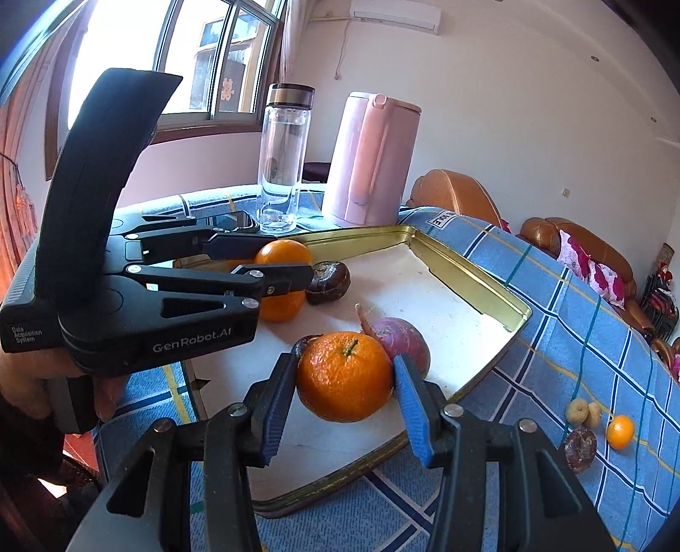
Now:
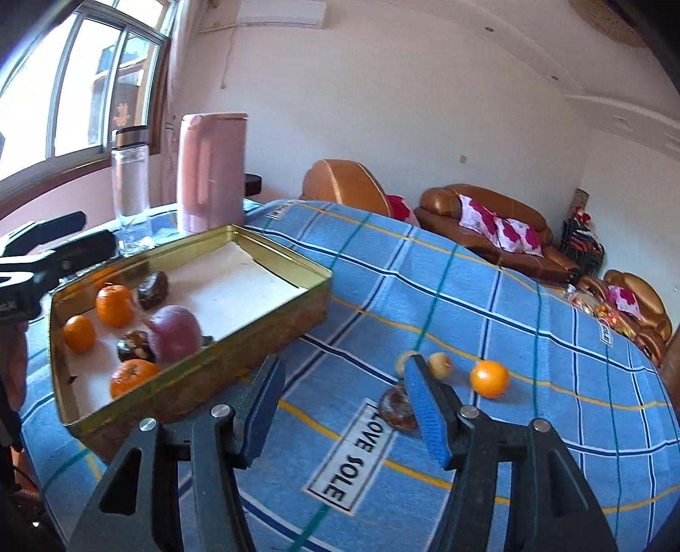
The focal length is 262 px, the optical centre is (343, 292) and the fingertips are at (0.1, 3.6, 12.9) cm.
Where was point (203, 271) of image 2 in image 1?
[375, 271]
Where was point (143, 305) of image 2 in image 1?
[311, 298]
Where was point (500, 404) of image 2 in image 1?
[620, 455]
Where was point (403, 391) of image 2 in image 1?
[582, 437]
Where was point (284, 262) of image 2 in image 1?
[469, 283]
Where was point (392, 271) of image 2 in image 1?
[554, 313]
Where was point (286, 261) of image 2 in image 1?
[473, 283]
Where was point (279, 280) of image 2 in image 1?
[461, 301]
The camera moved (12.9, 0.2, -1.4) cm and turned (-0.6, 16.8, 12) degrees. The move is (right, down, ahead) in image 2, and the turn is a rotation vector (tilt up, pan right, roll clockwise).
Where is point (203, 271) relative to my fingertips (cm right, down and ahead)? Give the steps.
In image 1: (375, 271)
Lens distortion: too large to triangulate
Depth by eye ≈ 30.7 cm
Right of the camera ≈ -18.3 cm
Down from the camera ≈ -2.7 cm
Offset = (right, down, depth) - fingertips = (-18.3, -2.7, 30.7) - (0.1, 3.6, 12.9) = (-18.4, -6.3, 17.8) cm
Is that point where the fingertips would close? no
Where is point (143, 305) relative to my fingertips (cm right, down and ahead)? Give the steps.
In image 1: (311, 298)
Lens distortion: too large to triangulate
Depth by eye ≈ 22.7 cm
Right of the camera ≈ -22.1 cm
Down from the camera ≈ 1.5 cm
Offset = (right, down, depth) - fingertips = (-22.1, 1.5, 22.7) - (0.1, 3.6, 12.9) = (-22.2, -2.1, 9.8) cm
Is that point where the fingertips would close? no
